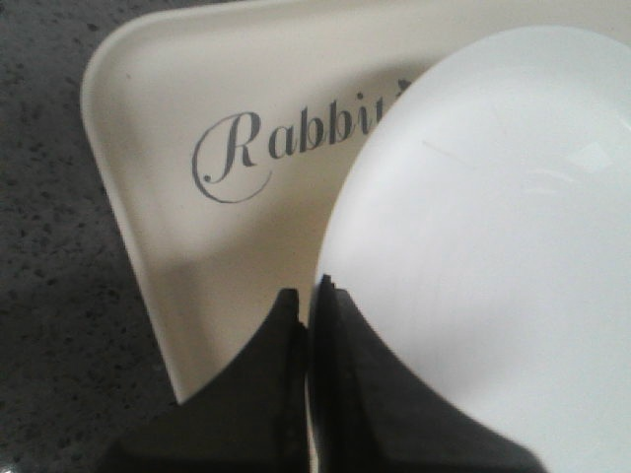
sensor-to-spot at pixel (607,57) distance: 16.8 centimeters
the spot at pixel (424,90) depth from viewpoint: 15.4 centimeters
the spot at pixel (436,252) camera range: 16.2 centimeters
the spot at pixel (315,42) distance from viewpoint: 19.5 centimeters
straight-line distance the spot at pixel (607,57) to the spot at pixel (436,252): 9.0 centimeters
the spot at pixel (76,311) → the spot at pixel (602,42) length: 19.3 centimeters
